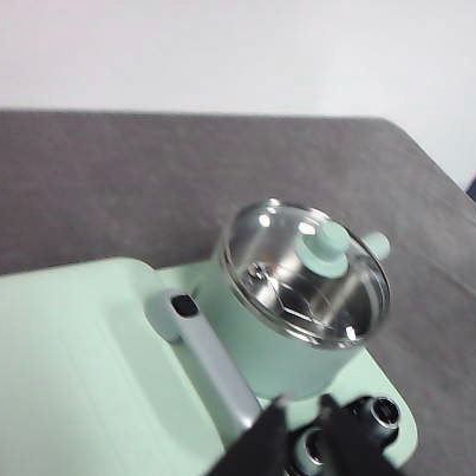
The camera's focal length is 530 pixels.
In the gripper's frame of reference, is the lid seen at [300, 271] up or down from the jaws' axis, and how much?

Go 74 millimetres down.

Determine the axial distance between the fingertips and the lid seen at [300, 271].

Estimated 313 millimetres.

